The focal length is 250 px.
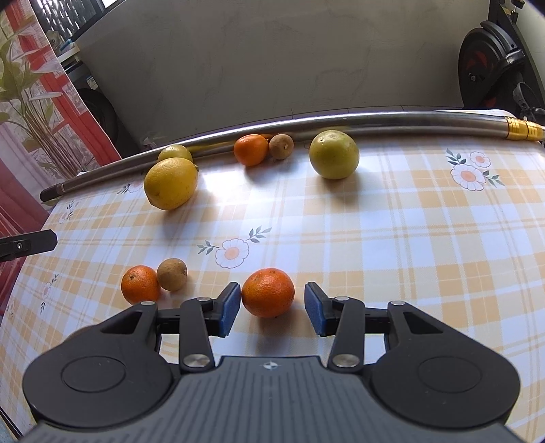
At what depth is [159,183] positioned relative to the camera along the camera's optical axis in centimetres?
24.2

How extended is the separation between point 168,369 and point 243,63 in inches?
52.59

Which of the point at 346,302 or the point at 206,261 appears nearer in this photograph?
the point at 346,302

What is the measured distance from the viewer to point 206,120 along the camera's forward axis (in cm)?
138.9

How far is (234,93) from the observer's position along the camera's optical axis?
1.23 m

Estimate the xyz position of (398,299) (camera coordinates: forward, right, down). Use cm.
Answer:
(15.3, 8.7, 5.1)

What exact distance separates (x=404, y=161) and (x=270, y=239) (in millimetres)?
156

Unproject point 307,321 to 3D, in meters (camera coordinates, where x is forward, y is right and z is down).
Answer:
(0.163, 0.025, 0.066)

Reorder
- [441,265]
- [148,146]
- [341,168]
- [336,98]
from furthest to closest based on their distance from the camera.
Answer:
1. [148,146]
2. [336,98]
3. [341,168]
4. [441,265]

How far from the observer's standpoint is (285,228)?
21.8cm

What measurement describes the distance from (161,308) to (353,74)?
1267 mm

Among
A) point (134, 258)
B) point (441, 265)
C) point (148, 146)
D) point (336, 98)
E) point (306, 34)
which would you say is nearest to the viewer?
point (441, 265)

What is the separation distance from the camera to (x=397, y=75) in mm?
980

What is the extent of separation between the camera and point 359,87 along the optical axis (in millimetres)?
1088

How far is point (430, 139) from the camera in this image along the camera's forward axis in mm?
235

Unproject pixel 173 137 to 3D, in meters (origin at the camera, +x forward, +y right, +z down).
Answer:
(1.500, -0.630, -0.568)

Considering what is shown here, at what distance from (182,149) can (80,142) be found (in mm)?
766

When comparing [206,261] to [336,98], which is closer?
[206,261]

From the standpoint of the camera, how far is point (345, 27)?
2.797ft

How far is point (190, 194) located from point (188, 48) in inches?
47.31

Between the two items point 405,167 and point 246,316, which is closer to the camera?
point 246,316

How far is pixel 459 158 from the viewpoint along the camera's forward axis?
0.682 ft

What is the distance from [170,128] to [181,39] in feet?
1.97
